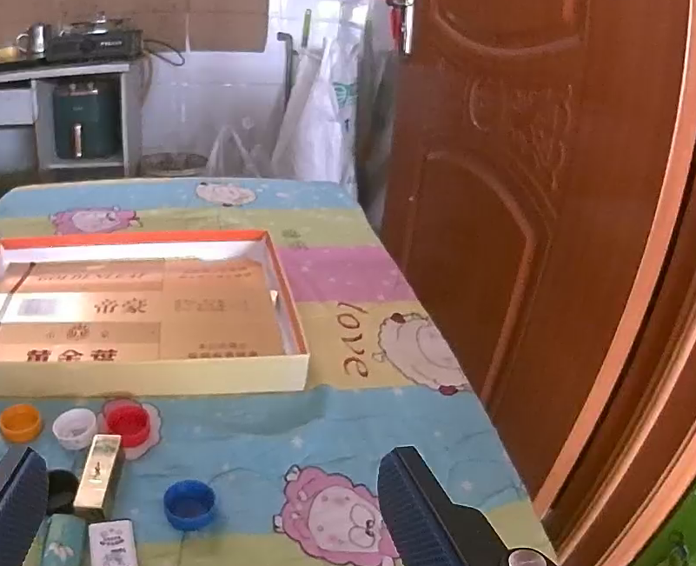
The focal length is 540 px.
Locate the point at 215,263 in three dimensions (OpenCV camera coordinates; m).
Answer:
(-0.138, -0.020, 0.552)

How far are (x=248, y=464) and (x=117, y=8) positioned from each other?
2.198 m

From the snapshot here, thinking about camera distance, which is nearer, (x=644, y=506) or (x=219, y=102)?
(x=644, y=506)

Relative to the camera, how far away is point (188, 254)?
55.7 cm

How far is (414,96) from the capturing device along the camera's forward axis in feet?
3.748

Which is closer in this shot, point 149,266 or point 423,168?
point 149,266

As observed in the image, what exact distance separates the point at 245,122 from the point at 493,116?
1610mm

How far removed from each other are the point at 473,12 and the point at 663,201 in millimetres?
522

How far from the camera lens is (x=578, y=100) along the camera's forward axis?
62.8 cm

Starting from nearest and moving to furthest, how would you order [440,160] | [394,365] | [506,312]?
[394,365], [506,312], [440,160]

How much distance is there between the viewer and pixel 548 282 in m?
0.724

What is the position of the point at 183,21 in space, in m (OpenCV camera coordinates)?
(-0.632, -1.115, 1.994)

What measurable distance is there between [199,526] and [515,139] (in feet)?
2.335

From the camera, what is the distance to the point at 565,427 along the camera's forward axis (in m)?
0.674

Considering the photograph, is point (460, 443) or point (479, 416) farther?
point (479, 416)

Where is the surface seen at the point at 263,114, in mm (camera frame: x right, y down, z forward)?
(-344, -738, 2247)

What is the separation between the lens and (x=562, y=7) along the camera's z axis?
0.619 meters

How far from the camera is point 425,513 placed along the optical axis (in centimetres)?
9.3

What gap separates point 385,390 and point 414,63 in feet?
3.009

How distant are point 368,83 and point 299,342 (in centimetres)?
157.9

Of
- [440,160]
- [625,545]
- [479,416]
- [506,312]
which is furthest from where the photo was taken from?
[440,160]

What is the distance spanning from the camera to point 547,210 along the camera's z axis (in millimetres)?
722

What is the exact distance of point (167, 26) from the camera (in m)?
1.985
